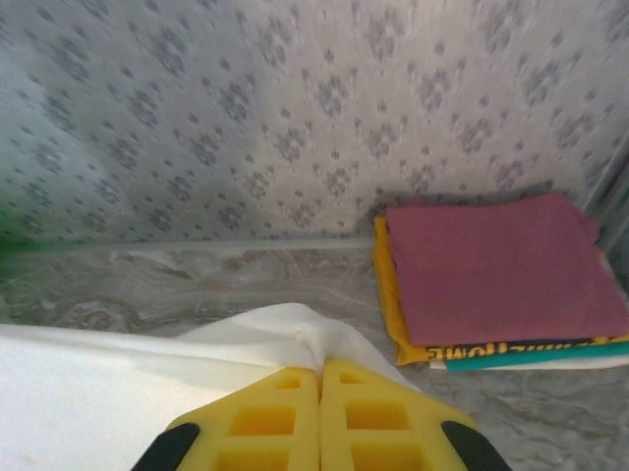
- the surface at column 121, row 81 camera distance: 45 centimeters
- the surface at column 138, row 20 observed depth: 40 centimeters
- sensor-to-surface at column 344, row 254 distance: 58 centimeters
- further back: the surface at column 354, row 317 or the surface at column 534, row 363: the surface at column 354, row 317
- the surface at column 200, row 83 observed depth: 44 centimeters
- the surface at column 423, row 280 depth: 46 centimeters
